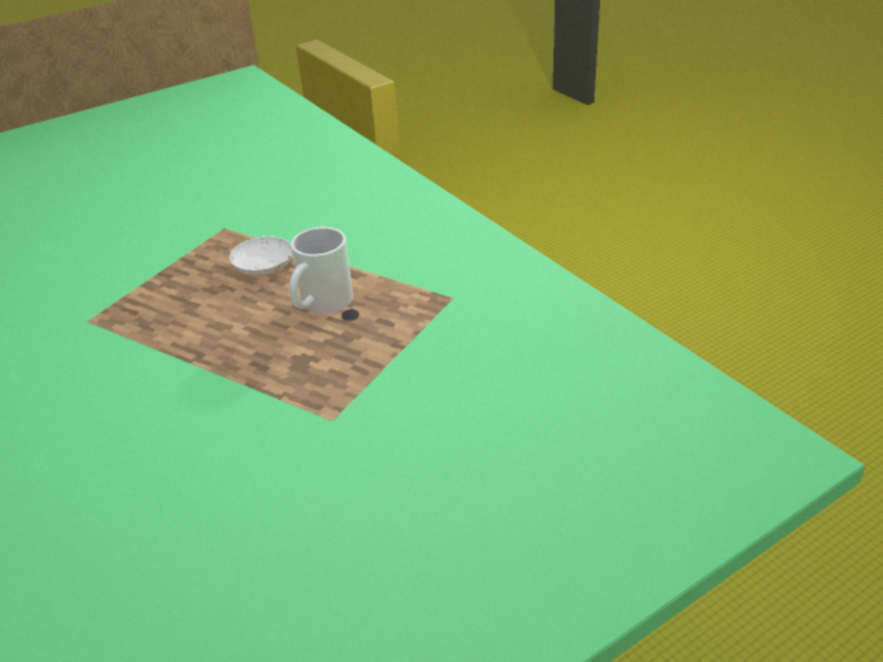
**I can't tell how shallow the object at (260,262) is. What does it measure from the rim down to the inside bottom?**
1.7 cm

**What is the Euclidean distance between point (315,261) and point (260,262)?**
17.7 cm

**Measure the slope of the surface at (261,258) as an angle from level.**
1 deg

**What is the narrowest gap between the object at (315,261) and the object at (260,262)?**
5.3 cm

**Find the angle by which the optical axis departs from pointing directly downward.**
53 deg

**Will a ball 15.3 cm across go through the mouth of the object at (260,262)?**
nope

